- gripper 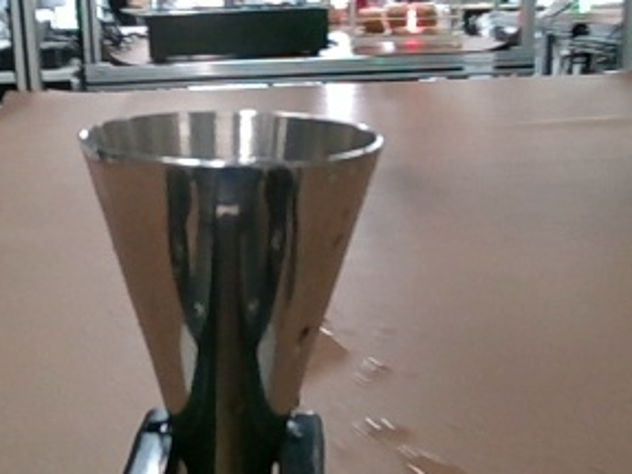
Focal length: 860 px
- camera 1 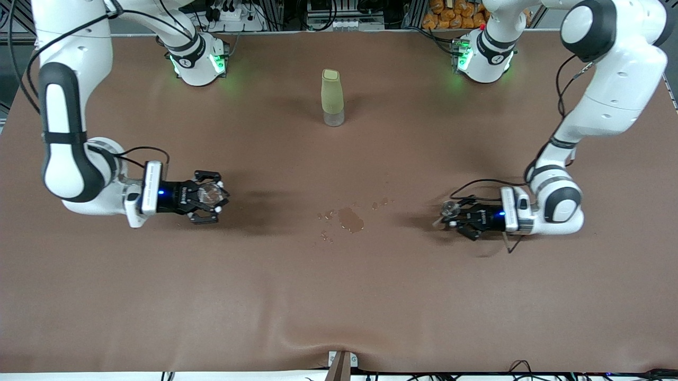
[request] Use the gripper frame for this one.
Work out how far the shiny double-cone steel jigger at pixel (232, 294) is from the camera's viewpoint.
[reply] approximately 126 mm
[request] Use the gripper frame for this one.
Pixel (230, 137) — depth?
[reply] approximately 155 mm
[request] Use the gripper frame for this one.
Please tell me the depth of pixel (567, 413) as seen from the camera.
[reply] approximately 398 mm
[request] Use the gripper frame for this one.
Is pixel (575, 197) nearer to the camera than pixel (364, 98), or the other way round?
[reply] pixel (575, 197)
